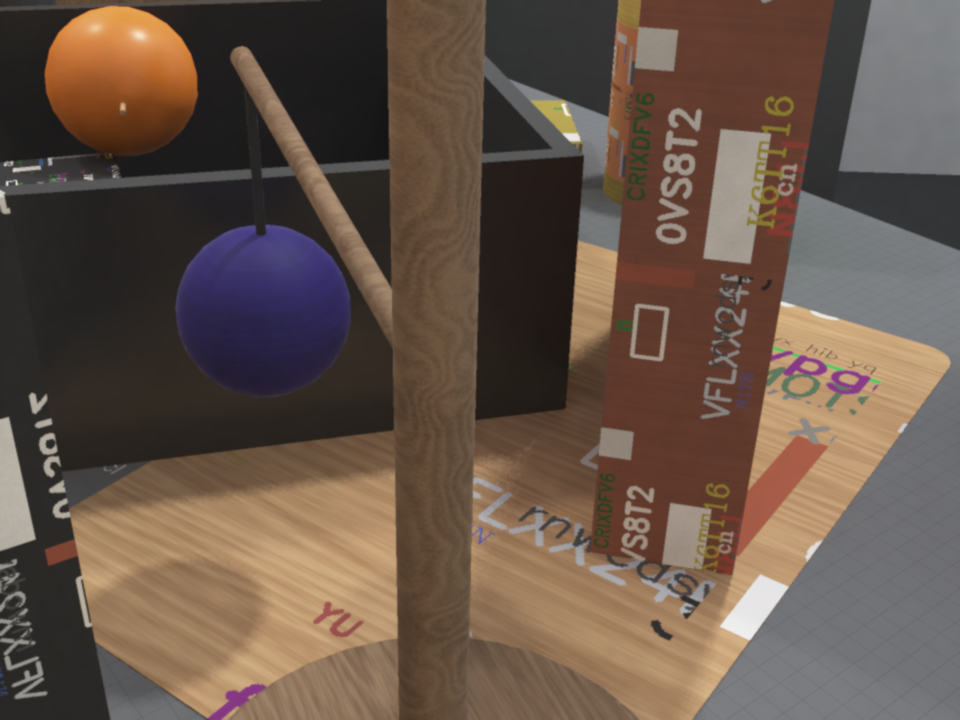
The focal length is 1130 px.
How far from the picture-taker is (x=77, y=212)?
40.9 cm

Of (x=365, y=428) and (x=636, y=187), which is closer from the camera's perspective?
(x=636, y=187)

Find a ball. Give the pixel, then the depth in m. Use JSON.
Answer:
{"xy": [263, 311], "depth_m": 0.344}

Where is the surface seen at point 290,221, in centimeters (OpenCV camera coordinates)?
(-7.3, -5.3, 43.1)

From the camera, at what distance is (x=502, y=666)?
352 mm

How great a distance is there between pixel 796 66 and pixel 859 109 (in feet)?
11.018

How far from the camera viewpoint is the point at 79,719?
0.218 metres

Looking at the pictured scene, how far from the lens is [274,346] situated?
348 millimetres

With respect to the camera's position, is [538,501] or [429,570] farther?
[538,501]

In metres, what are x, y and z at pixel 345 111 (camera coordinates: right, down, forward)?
(-0.085, -0.158, 0.714)

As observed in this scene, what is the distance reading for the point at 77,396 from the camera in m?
0.444

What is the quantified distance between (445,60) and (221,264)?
0.174 m

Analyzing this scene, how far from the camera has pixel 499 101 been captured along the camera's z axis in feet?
1.721

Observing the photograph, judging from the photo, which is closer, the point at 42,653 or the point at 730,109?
the point at 42,653

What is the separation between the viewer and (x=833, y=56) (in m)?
1.894

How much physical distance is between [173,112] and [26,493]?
391 millimetres

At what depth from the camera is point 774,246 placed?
0.348 m

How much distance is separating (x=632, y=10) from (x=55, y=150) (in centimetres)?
35.6
